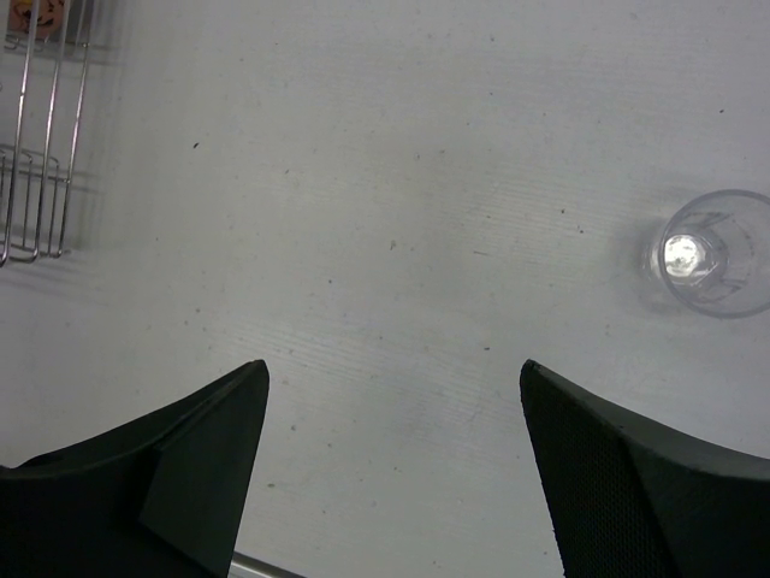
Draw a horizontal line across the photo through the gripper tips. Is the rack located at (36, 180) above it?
Yes.
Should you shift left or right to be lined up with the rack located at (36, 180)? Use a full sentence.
Measured against the claw, the rack located at (36, 180) lies left.
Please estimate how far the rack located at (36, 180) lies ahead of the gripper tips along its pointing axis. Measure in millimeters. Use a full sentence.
The gripper's remaining advance to be level with the rack located at (36, 180) is 267 millimetres.
